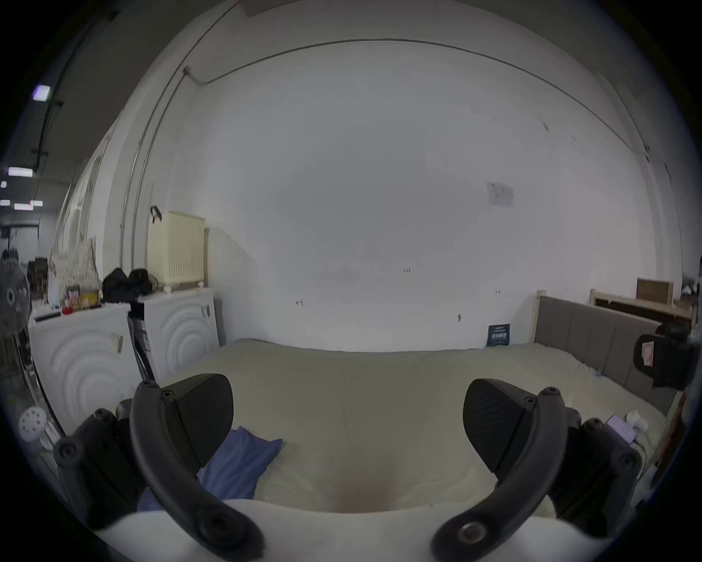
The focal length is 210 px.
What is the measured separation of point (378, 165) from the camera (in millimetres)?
1136

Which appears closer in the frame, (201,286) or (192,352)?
(192,352)

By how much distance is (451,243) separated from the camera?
1117 mm

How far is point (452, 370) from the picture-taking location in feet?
2.778

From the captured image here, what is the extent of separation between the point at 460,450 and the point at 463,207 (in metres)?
1.210

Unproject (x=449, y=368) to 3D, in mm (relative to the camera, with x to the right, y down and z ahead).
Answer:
(470, 414, 867)

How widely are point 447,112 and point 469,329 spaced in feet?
4.922

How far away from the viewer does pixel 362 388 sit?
745 millimetres

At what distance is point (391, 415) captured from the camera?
1.892 ft

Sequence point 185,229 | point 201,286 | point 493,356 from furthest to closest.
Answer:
point 201,286, point 185,229, point 493,356

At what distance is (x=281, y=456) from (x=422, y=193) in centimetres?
135.5

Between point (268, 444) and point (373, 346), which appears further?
point (373, 346)

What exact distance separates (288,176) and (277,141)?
1.082 ft

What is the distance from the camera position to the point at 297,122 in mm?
1170

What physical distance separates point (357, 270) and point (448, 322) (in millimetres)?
631

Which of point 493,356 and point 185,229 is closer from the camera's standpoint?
point 493,356

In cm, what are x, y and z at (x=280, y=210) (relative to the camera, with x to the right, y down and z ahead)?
(-44.9, -45.3, 122.4)

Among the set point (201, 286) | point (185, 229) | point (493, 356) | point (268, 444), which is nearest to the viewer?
point (268, 444)

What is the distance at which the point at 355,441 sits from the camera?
46.1 cm

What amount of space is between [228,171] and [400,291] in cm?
150.4

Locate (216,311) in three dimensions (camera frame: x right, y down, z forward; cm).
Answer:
(-101.0, 22.4, 133.4)

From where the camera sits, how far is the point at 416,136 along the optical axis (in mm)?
1088

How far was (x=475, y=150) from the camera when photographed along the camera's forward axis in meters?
1.037
